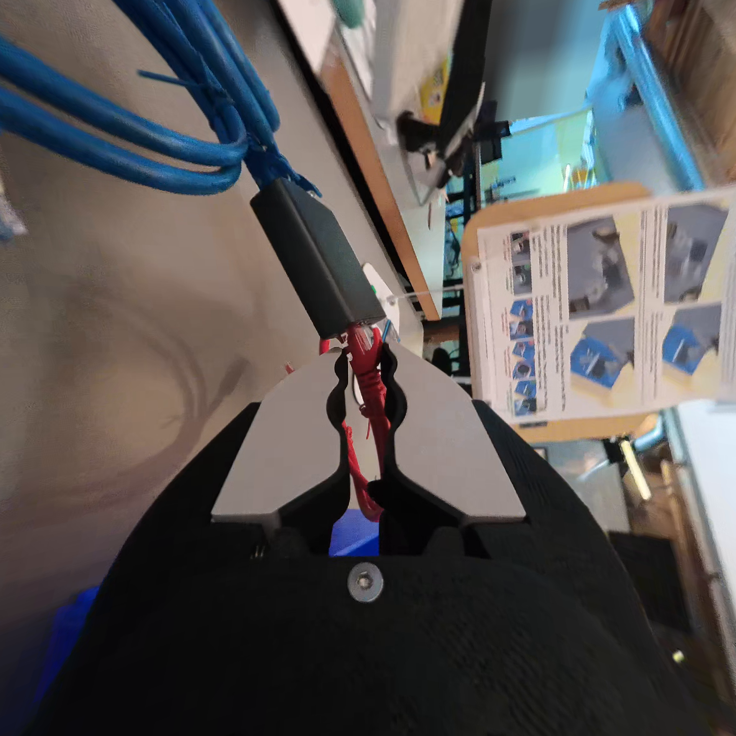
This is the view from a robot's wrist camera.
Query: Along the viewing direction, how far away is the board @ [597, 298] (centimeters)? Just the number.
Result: 41.0
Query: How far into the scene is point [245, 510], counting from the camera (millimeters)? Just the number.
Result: 64
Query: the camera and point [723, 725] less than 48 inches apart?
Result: nope
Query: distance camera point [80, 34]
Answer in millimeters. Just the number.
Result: 164
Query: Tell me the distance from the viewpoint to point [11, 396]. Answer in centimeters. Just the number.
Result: 13.5
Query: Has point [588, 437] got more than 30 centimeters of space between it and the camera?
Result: yep
